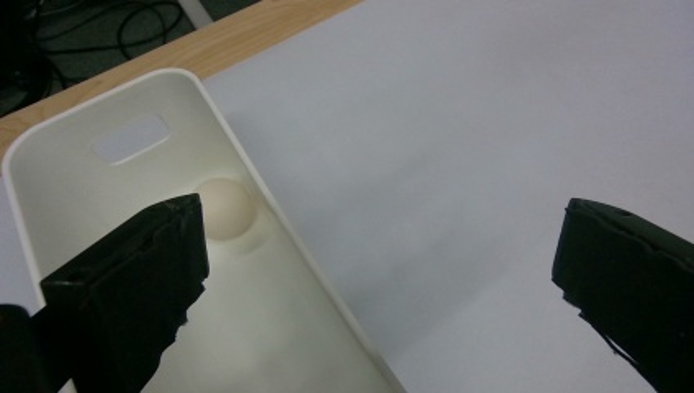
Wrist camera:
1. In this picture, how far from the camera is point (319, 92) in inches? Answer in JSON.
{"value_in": 11.8}
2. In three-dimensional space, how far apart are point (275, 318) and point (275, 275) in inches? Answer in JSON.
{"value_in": 1.0}
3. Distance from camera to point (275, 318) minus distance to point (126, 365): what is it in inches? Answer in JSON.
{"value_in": 6.1}
